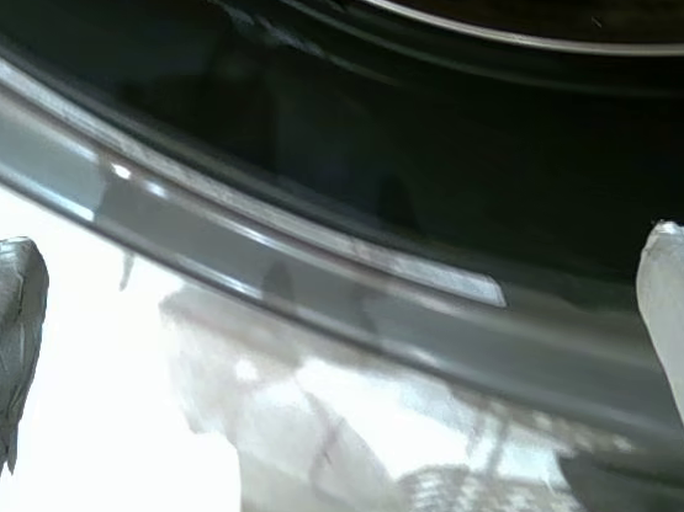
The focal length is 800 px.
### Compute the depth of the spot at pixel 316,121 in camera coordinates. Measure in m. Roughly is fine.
0.32 m

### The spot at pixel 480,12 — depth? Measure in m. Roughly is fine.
0.34 m

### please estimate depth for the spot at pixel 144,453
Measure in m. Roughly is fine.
0.63 m

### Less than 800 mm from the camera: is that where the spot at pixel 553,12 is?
Yes

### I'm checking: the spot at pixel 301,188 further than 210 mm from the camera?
Yes

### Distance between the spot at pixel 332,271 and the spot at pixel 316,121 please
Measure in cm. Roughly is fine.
8 cm

